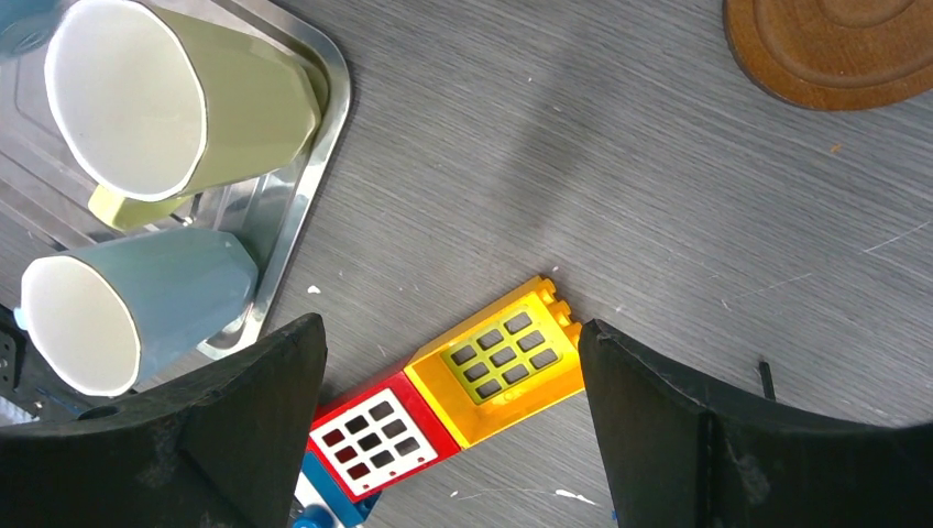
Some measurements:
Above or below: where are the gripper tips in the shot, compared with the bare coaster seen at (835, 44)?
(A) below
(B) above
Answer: A
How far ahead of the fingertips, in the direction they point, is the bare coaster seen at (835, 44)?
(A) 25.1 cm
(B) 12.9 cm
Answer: B
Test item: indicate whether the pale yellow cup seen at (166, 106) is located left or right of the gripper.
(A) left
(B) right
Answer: A
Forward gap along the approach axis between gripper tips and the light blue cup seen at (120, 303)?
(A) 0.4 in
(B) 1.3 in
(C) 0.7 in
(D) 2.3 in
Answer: D
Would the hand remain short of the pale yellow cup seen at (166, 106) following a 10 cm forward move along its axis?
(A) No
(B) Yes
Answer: B
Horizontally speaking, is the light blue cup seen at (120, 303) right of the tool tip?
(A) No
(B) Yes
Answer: A
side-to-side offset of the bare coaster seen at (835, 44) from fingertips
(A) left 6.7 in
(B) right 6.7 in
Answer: B
